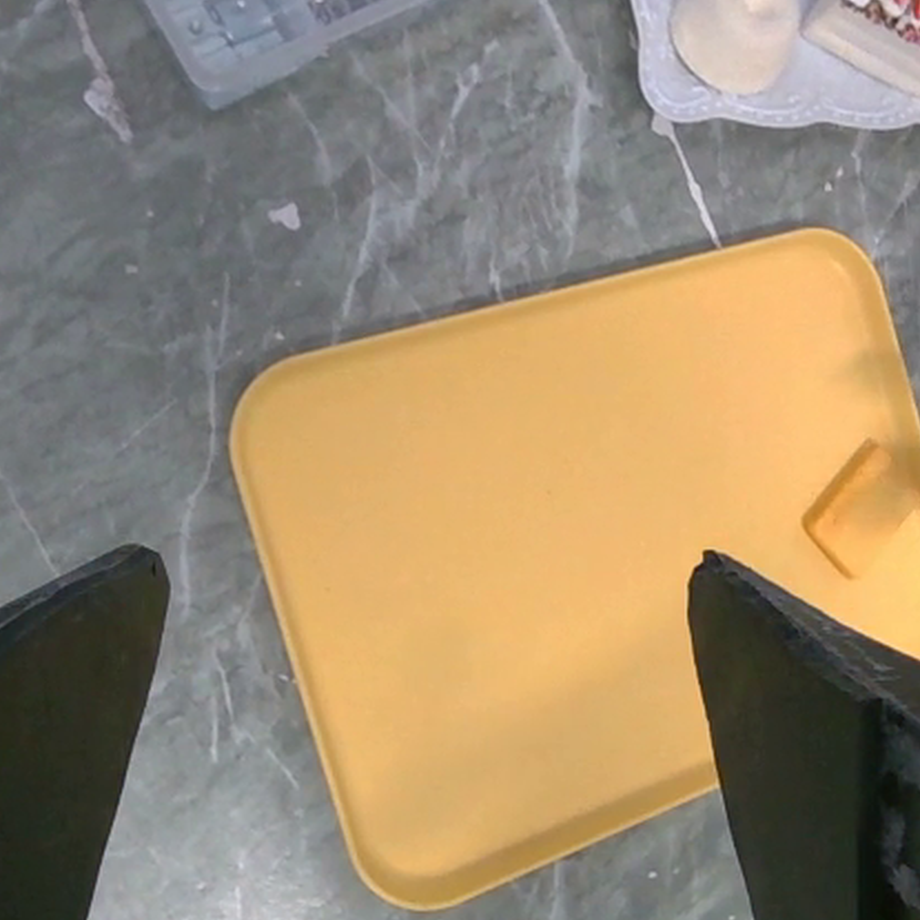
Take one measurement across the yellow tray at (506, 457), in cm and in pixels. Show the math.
Actual size ≈ 22.5 cm
Edge pixels: (535, 297), (678, 800)
Size in the image = √((678 - 535)² + (800 - 297)²) = 523 px
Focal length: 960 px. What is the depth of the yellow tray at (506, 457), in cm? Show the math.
Depth = focal length × actual size / size in the image = 960 × 22.5 / 523 = 41.3 cm
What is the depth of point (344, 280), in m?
0.388
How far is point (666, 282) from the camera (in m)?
0.427
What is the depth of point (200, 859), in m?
0.358
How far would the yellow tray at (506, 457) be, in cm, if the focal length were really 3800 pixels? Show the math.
Depth = focal length × actual size / size in the image = 3800 × 22.5 / 523 = 163.5 cm
